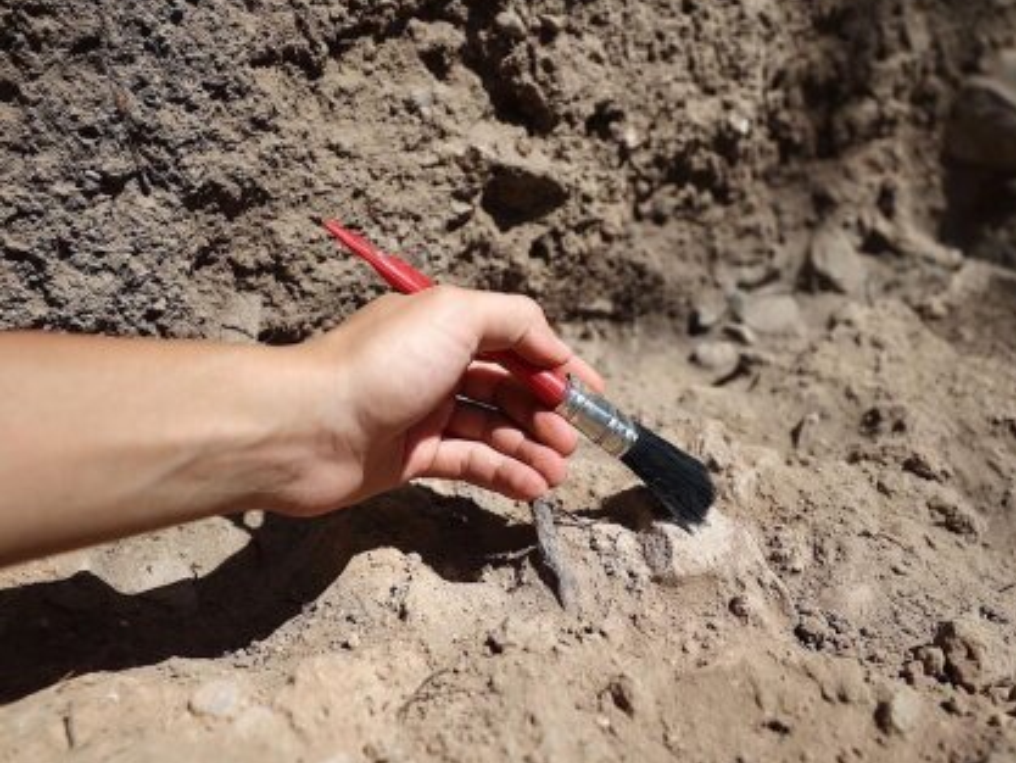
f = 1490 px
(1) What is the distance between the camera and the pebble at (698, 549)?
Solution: ~58.4 cm
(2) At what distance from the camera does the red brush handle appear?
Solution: ~60.7 cm
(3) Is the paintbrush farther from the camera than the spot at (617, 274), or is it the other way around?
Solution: The spot at (617, 274)
